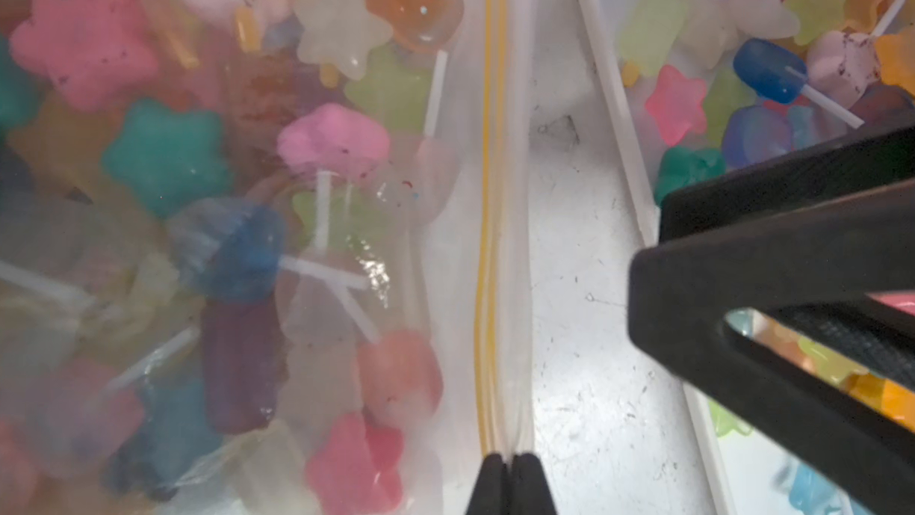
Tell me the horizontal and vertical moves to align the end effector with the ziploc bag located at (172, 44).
72 mm left / 67 mm up
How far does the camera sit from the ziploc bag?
105 mm
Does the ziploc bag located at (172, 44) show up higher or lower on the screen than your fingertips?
higher
